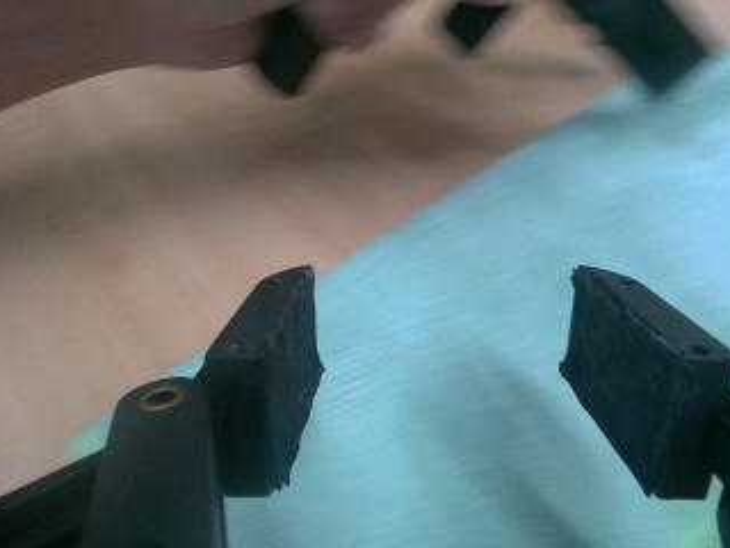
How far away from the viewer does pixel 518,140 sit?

Roughly 19.4 centimetres.

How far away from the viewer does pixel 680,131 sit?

Roughly 18.3 centimetres.

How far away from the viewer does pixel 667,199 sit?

Roughly 16.4 centimetres.

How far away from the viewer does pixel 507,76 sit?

Roughly 22.0 centimetres.

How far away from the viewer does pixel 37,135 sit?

Roughly 24.8 centimetres.

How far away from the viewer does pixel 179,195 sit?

Roughly 20.6 centimetres.

